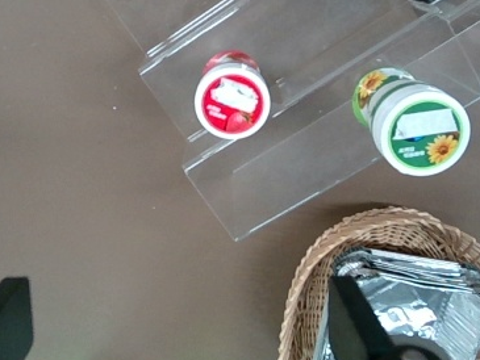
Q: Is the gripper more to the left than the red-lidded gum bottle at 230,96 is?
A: Yes.
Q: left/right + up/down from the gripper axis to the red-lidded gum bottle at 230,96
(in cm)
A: 2.1 centimeters right, 3.2 centimeters up.
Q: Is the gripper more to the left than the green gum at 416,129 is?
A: Yes.
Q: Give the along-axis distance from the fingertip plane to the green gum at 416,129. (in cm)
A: 15.4 centimeters.
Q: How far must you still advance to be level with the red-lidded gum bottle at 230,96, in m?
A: 0.218 meters.
